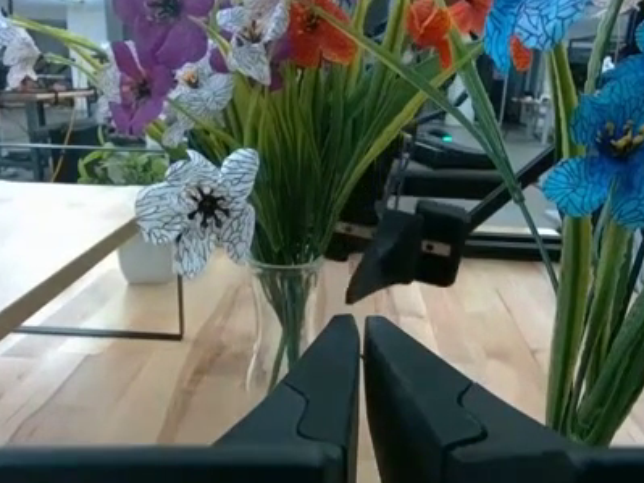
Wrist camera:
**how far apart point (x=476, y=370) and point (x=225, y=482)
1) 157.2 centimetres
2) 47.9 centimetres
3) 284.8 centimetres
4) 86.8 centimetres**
2)

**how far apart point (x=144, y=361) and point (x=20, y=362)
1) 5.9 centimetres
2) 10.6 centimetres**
2)

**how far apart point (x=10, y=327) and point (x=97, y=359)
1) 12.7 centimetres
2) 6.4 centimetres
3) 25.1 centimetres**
3)

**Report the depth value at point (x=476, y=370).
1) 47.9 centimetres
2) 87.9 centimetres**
1)

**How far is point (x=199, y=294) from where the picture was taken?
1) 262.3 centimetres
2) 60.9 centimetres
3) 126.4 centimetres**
2)

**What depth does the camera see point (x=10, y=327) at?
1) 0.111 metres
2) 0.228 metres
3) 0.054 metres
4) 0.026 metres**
2)

